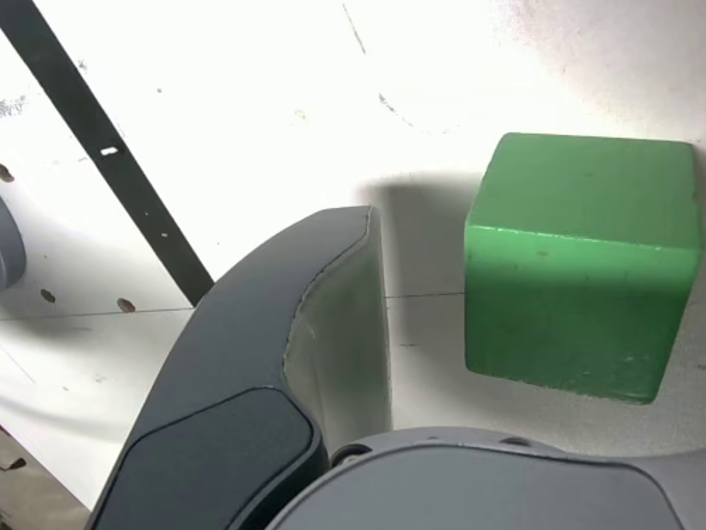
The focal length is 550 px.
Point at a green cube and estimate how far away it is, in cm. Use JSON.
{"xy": [584, 227], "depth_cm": 9.5}
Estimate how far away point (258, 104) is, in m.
0.149
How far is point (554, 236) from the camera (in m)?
0.095
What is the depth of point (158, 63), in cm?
15.3
